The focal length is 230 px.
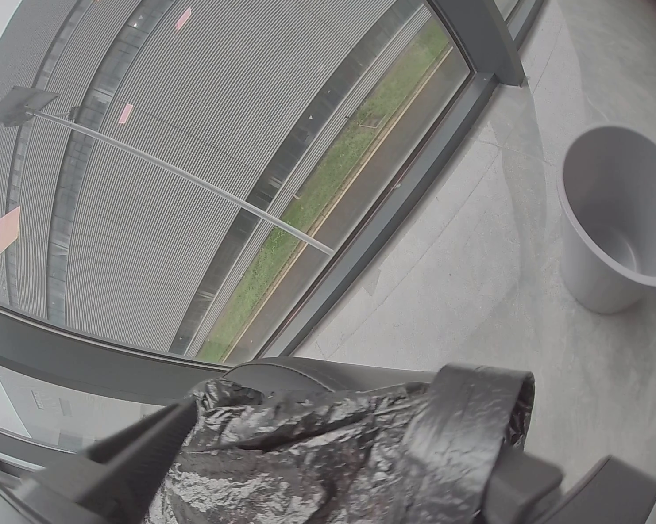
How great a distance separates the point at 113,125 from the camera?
0.984 ft

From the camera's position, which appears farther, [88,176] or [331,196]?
[331,196]

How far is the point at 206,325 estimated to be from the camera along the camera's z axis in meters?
0.644

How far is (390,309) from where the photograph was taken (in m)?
0.595

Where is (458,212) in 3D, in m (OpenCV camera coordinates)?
(0.338, -0.130, 0.561)

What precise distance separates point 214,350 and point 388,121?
910mm

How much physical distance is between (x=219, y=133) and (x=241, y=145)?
5.5 centimetres

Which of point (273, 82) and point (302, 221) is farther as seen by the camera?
point (302, 221)

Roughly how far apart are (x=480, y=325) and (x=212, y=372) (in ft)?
2.850

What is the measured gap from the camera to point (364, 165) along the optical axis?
2.045 feet

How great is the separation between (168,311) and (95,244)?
0.920ft

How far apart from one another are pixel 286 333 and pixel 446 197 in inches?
25.57

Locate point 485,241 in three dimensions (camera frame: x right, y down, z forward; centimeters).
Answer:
(36.6, -5.3, 49.0)

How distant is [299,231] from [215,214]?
9.02 inches

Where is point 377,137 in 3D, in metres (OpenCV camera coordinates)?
(0.143, -0.339, 0.595)

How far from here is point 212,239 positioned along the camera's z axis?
526 millimetres

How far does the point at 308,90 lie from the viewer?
0.454 meters

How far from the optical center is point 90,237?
366 mm

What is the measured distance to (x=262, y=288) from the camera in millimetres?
675

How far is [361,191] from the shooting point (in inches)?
26.17

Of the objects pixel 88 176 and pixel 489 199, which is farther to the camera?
pixel 489 199
